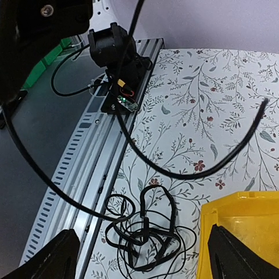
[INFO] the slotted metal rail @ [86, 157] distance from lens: 0.370 m.
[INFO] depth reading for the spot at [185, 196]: 0.285 m.
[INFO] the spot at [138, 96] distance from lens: 0.432 m.
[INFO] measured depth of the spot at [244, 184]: 0.268 m.
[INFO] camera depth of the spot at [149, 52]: 0.533 m.
